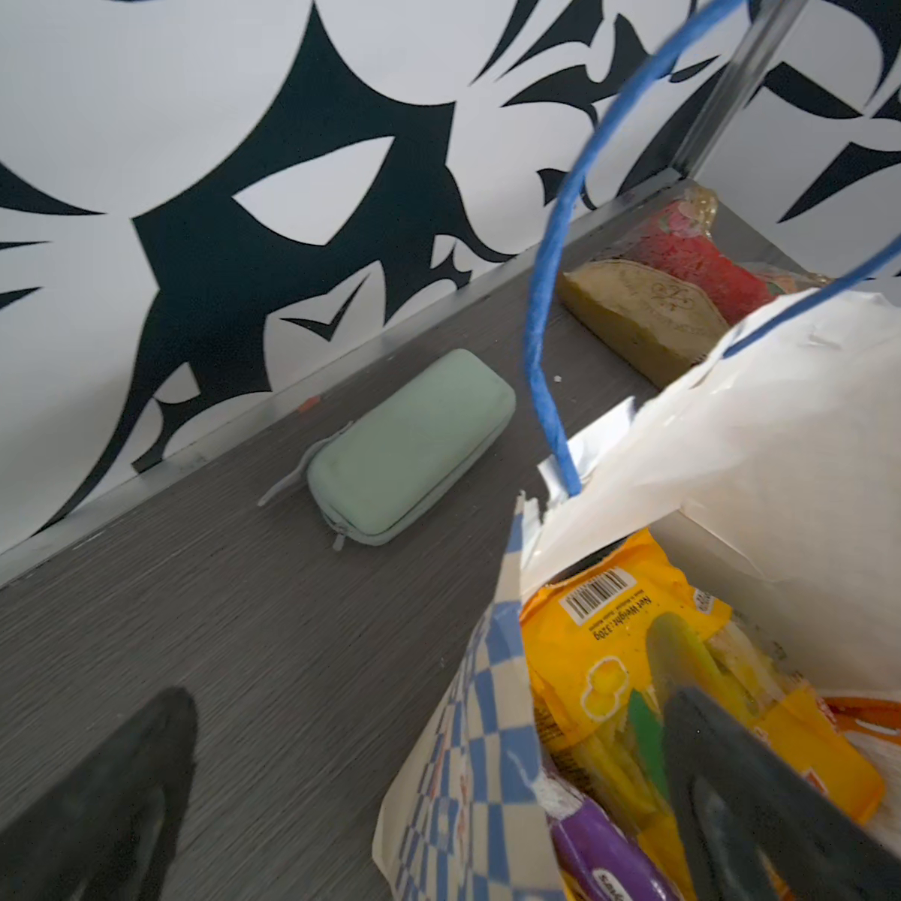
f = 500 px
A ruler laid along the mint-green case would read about 6.8 inches.
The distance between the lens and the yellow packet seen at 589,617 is 12.5 inches.
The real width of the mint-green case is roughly 3.1 inches.
